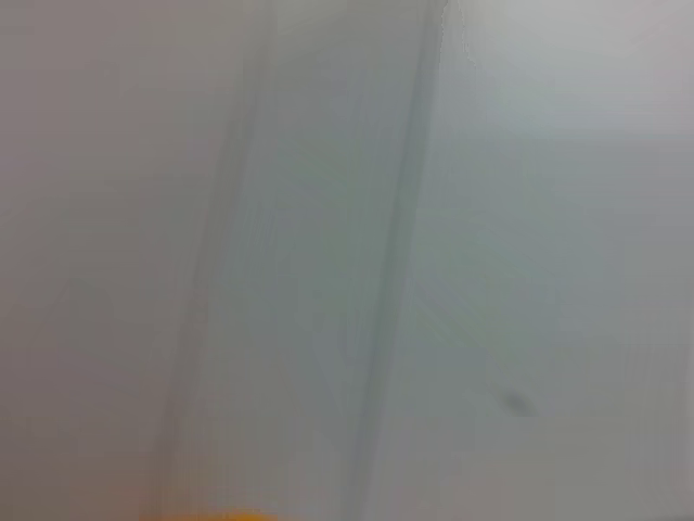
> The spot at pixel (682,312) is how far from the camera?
It's 79.9 cm away.
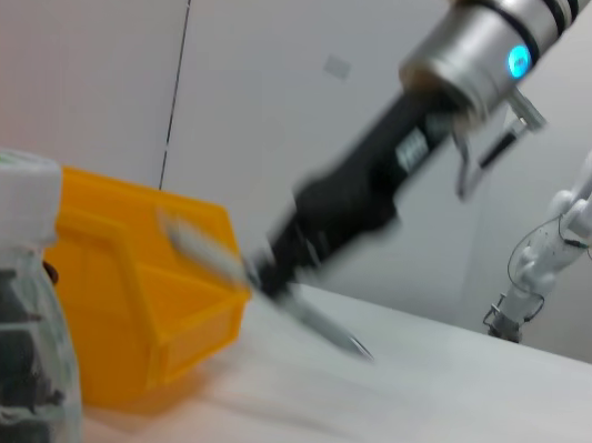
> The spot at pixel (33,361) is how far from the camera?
It's 16.4 cm away.
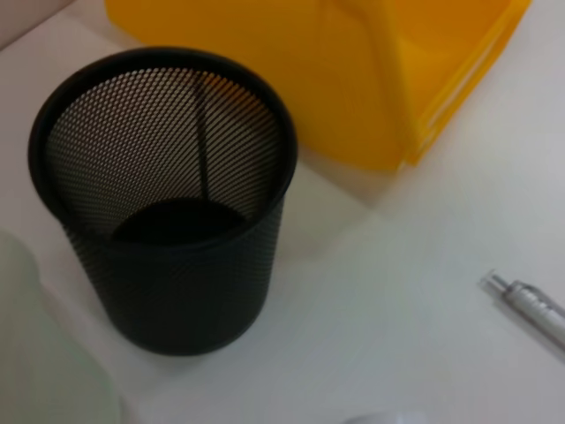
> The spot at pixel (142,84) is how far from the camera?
It's 19.9 cm away.
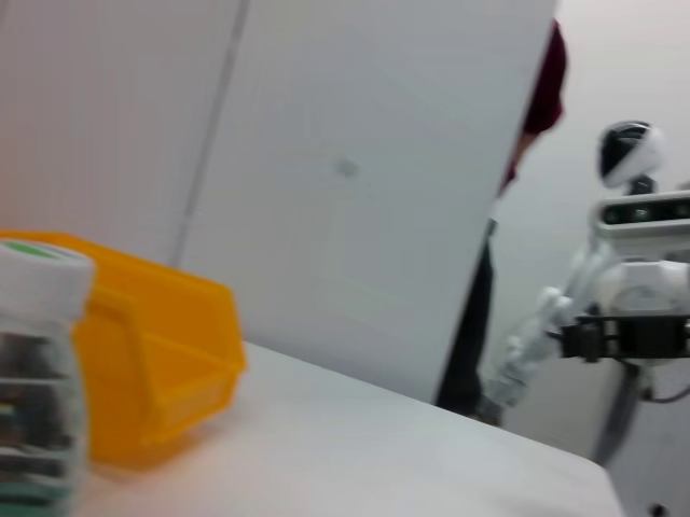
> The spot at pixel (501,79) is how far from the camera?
It's 83.3 cm away.
